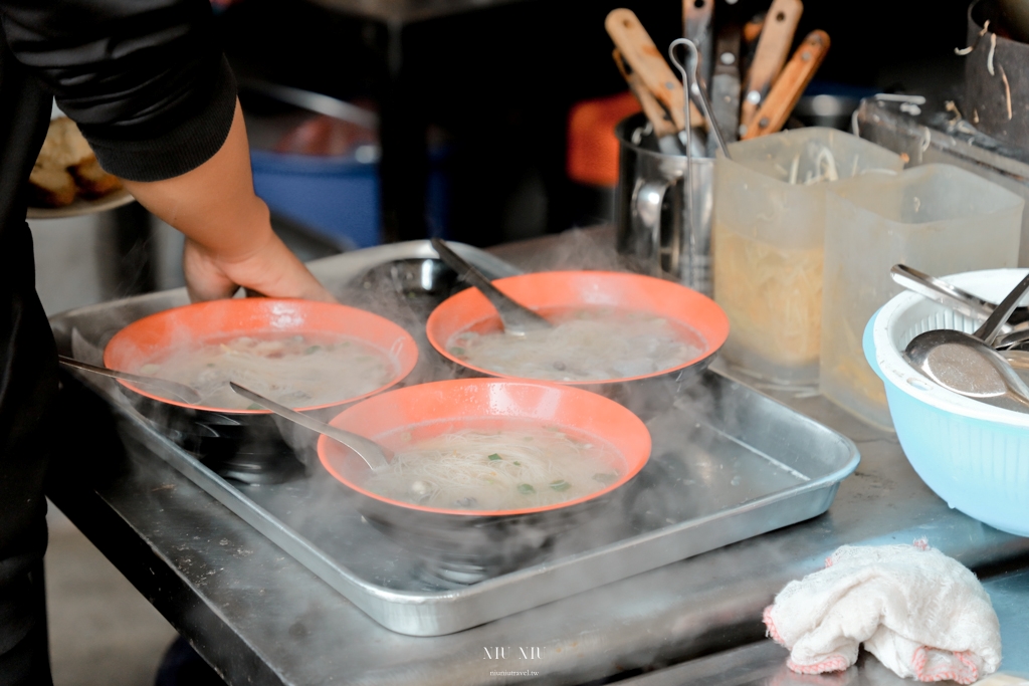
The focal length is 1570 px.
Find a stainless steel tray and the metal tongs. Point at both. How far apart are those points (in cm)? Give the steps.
Stainless steel tray: pixel (638, 531), depth ≈ 101.8 cm
Metal tongs: pixel (704, 103), depth ≈ 127.5 cm
Offset in the image plane ≈ 32.6 cm
Depth offset = 127.5 − 101.8 = 25.7 cm
Distance = √(offset in the image plane² + depth offset²) = √(32.6² + 25.7²) = 41.5 cm
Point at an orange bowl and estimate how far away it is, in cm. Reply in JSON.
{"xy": [481, 529], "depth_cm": 91.5}
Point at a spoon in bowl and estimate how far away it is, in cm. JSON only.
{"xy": [334, 433], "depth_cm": 98.6}
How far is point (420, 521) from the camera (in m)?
0.916
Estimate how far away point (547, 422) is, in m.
1.058
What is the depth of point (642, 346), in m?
1.192
